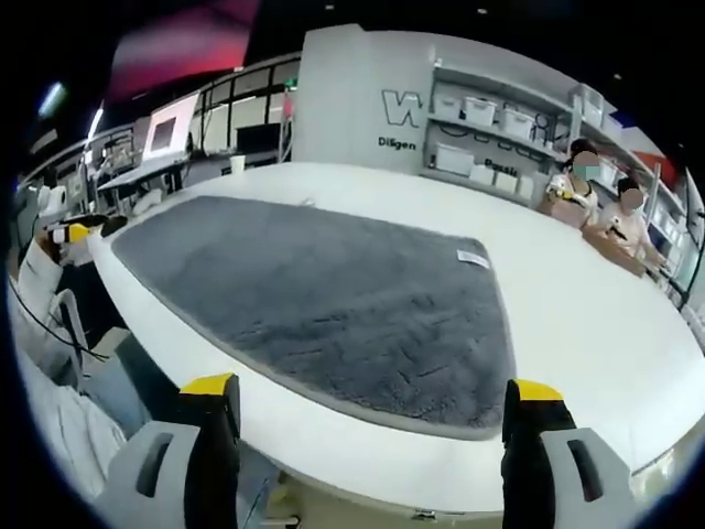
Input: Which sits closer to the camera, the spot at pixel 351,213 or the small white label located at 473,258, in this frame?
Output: the small white label located at 473,258
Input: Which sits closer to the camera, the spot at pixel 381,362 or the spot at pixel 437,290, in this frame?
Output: the spot at pixel 381,362
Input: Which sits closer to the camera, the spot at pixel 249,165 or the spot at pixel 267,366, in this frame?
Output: the spot at pixel 267,366
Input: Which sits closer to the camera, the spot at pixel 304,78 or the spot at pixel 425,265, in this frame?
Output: the spot at pixel 425,265
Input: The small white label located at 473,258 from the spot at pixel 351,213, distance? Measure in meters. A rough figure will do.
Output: 0.24 metres
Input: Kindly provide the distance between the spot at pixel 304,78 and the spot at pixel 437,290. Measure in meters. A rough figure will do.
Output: 3.26 metres
